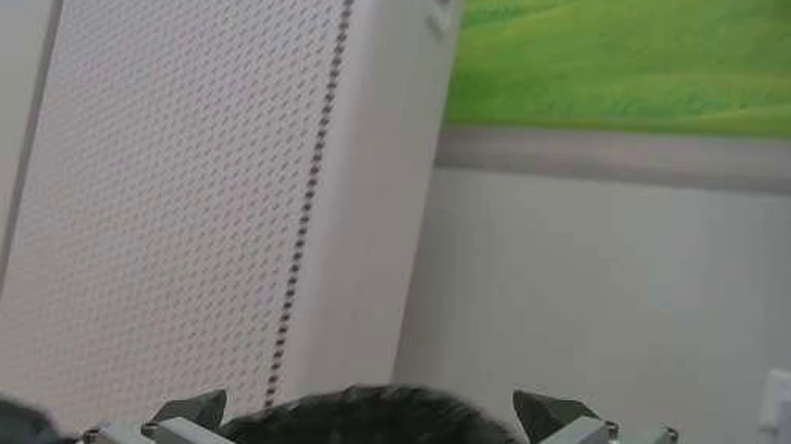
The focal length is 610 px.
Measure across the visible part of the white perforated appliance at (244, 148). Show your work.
Real size ≈ 59.3 cm
Edge pixels: (40, 109), (425, 184)
Apparent size = √((425 − 40)² + (184 − 109)²) = 392 px
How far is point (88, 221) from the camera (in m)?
0.85
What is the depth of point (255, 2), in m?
0.74
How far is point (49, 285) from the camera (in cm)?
88.0
